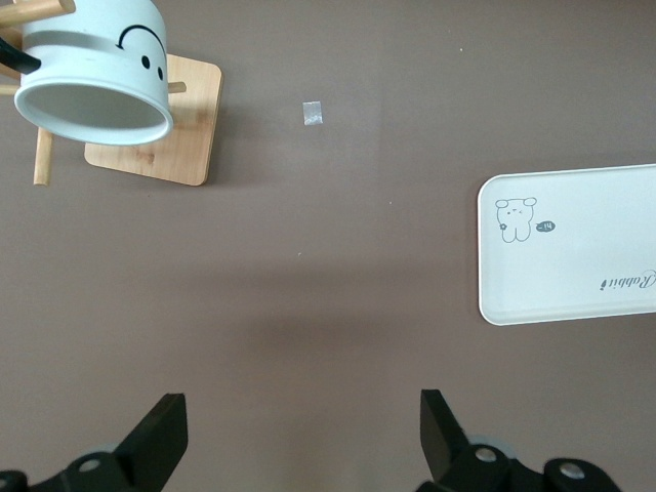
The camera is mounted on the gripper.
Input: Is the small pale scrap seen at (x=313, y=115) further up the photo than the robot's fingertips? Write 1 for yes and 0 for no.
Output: 1
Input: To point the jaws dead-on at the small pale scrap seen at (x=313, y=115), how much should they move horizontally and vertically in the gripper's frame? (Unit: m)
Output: 0.015 left, 0.211 up
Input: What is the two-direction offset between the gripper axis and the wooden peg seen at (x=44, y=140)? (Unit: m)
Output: 0.208 left, 0.133 up
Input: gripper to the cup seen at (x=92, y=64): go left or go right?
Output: left
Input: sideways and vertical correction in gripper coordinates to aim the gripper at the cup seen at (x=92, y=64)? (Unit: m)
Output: 0.136 left, 0.169 up
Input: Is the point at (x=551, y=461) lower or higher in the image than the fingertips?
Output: lower
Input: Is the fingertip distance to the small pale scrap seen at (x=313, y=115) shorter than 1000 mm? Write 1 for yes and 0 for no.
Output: 1
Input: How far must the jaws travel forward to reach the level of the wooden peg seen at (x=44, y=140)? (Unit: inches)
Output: 5.8
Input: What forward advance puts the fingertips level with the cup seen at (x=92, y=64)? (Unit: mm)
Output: 91
